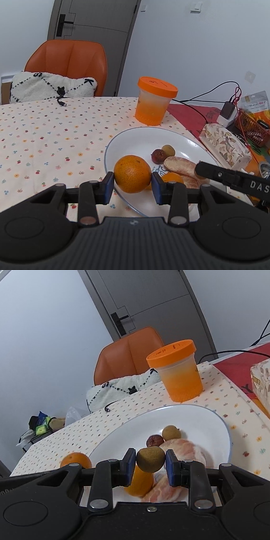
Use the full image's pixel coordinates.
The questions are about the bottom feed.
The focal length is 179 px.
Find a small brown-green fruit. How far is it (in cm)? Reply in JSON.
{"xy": [150, 459], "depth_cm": 13.1}
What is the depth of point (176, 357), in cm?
31.4
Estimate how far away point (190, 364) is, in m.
0.33
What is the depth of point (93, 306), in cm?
142.1
